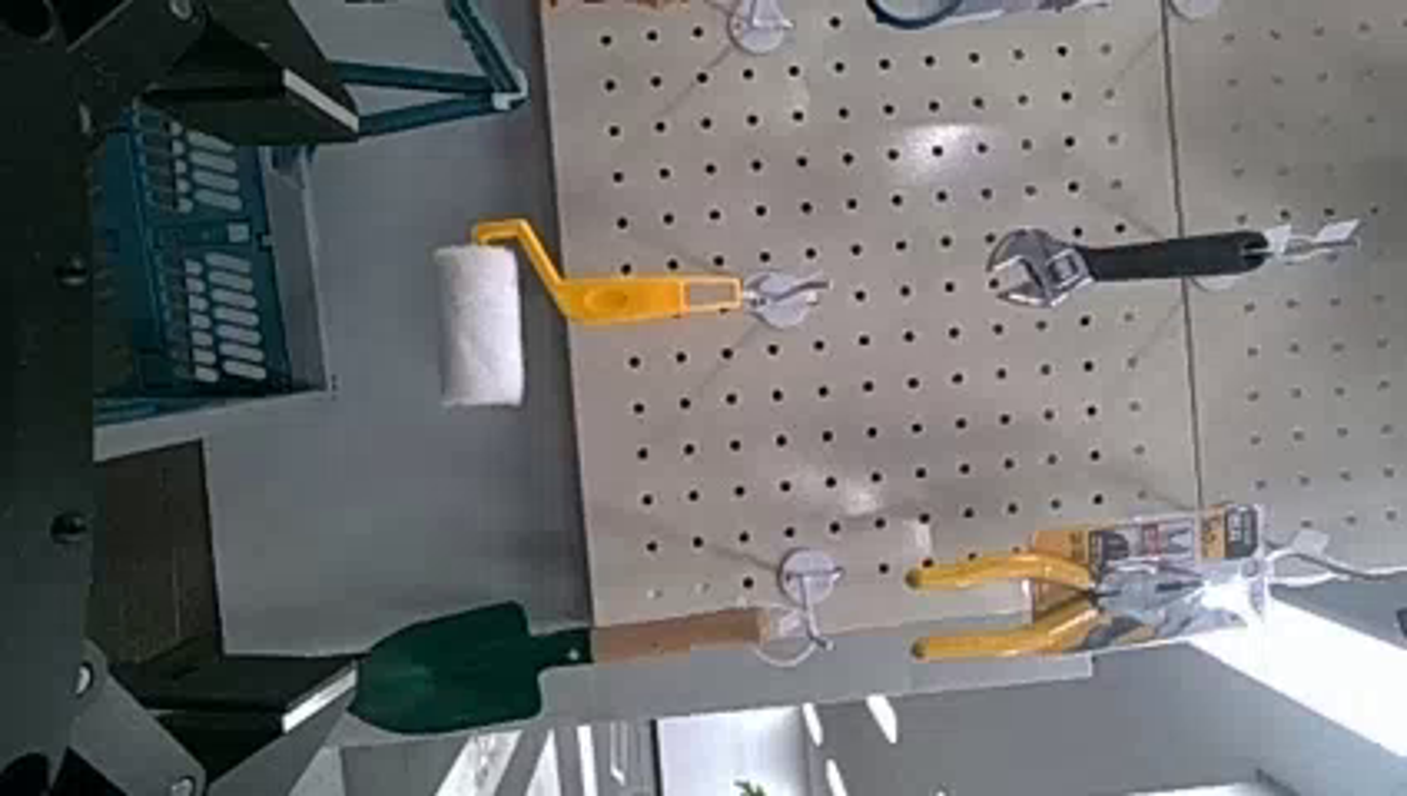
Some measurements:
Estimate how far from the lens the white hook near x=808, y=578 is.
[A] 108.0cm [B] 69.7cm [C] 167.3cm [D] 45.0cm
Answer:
[D] 45.0cm
